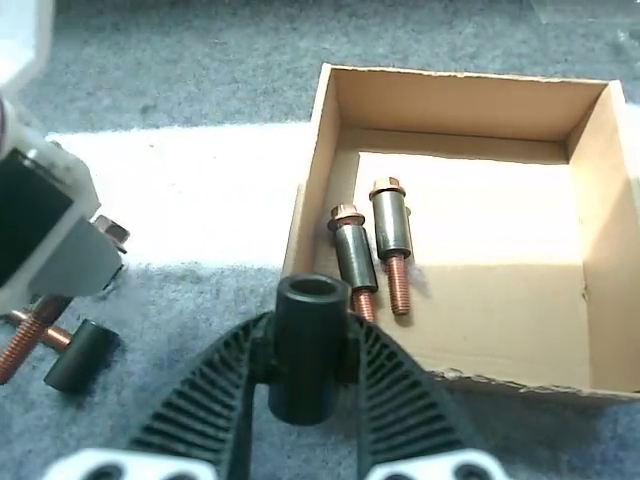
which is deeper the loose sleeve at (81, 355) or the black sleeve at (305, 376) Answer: the loose sleeve
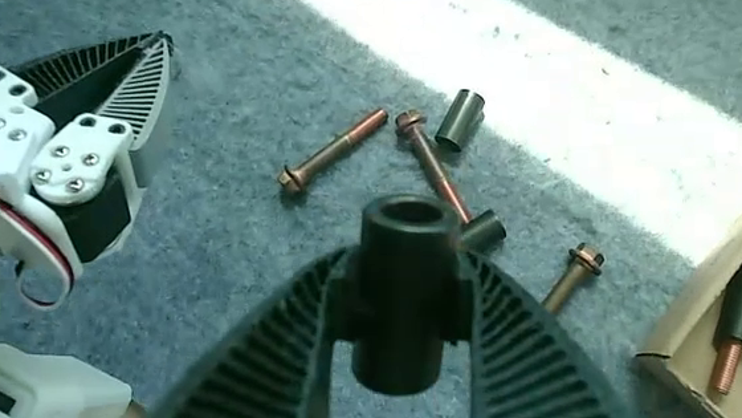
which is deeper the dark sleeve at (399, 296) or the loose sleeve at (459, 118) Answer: the loose sleeve
